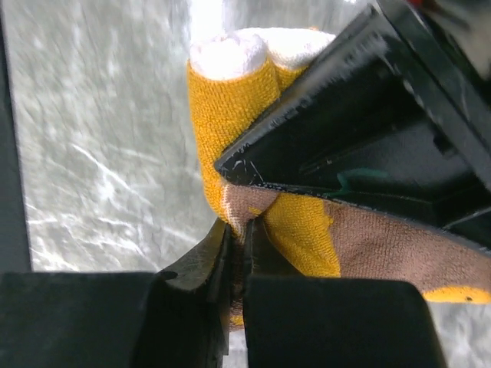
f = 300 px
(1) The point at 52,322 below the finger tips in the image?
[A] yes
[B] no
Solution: [A] yes
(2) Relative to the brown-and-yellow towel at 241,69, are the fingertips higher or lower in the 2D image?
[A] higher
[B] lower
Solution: [B] lower
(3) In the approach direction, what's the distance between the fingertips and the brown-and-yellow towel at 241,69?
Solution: 1.2 centimeters
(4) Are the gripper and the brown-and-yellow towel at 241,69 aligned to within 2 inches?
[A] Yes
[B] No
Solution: [B] No
